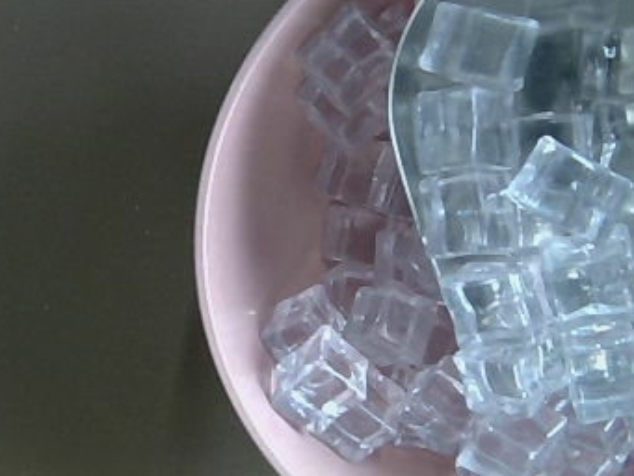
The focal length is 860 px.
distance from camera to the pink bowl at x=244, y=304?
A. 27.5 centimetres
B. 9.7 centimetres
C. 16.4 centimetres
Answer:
A
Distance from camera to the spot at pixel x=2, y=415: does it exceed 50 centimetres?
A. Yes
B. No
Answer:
B
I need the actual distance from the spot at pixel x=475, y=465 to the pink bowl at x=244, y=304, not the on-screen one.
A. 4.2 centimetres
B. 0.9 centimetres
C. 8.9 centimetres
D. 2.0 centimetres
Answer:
C
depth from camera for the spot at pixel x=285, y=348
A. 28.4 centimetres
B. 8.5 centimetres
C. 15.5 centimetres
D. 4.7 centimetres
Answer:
A
